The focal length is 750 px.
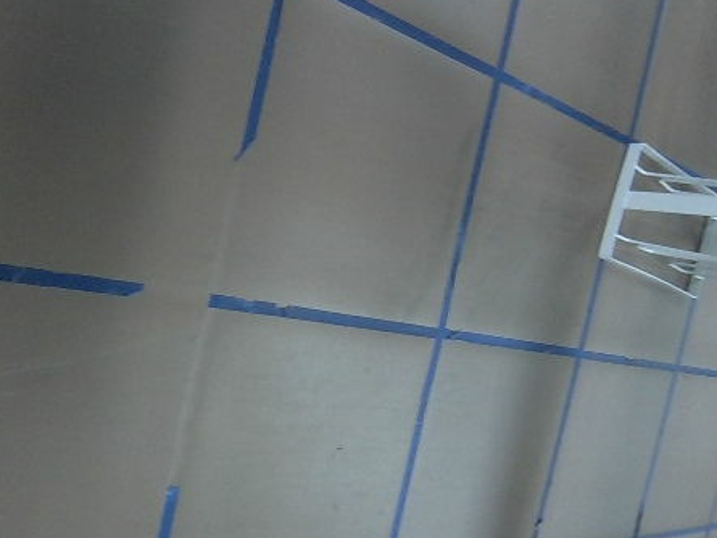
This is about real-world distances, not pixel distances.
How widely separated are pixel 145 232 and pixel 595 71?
0.518 meters

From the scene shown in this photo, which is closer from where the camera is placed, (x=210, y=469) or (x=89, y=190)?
(x=89, y=190)

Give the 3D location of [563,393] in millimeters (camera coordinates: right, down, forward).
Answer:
(225, 139, 838)

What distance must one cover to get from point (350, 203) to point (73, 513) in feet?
1.004

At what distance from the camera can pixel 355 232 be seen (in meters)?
0.605

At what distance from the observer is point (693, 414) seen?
1064mm

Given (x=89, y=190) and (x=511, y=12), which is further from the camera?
(x=511, y=12)

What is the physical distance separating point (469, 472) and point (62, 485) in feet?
1.376

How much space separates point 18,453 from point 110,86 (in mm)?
235

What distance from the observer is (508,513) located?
80.4 cm

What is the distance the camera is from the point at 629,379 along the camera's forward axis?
36.61 inches

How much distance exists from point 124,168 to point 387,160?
22.8 cm

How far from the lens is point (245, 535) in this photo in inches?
22.45

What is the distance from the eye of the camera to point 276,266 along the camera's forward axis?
1.828 feet

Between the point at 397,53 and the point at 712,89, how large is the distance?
535mm

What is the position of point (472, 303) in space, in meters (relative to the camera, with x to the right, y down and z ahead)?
(0.107, 0.033, 0.715)

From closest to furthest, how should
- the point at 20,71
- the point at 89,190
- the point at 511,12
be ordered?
1. the point at 20,71
2. the point at 89,190
3. the point at 511,12

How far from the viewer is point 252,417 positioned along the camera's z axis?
560 millimetres

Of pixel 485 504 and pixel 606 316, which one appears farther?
pixel 606 316

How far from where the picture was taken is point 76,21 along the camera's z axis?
44.0cm

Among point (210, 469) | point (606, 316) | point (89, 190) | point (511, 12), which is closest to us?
point (89, 190)

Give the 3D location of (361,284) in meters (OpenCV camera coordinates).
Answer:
(0.002, 0.013, 0.617)

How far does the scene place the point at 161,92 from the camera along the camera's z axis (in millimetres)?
481
